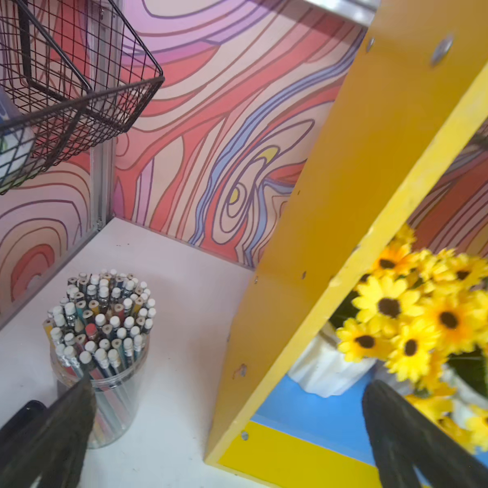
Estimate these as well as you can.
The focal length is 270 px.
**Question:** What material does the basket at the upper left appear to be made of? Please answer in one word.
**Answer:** Metal

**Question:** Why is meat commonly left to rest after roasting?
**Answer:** Resting allows the meat to retain more of its juices when it is carved.

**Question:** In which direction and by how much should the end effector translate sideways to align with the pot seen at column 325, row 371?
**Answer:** Right: 9.0 centimeters.

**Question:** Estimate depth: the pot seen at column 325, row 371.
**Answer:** Approximately 25.0 centimeters.

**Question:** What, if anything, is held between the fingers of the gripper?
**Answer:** The gripper does not appear to be holding anything.

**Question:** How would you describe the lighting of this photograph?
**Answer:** Bright and fairly even

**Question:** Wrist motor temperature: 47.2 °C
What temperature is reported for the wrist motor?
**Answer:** The wrist motor temperature is reported as 47.2 °C.

